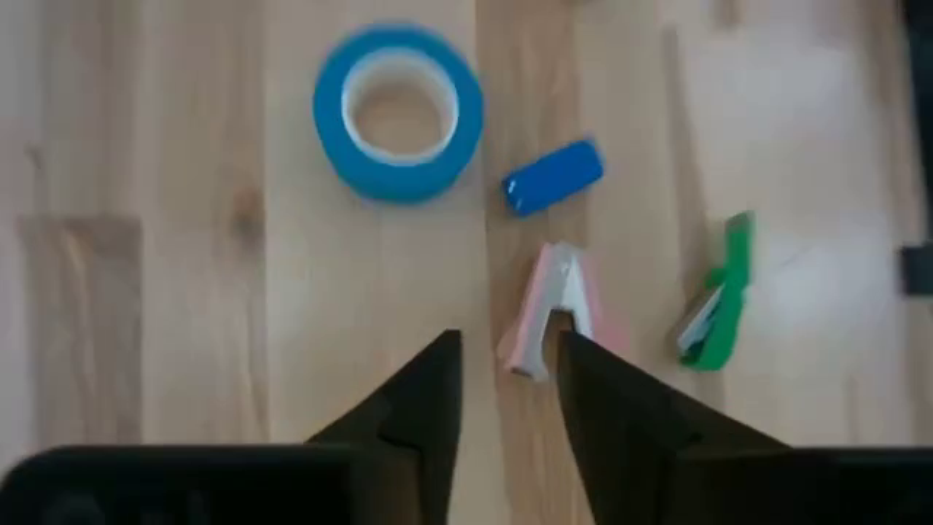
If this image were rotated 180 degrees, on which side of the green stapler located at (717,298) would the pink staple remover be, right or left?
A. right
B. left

A

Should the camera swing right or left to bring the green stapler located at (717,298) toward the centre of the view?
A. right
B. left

A

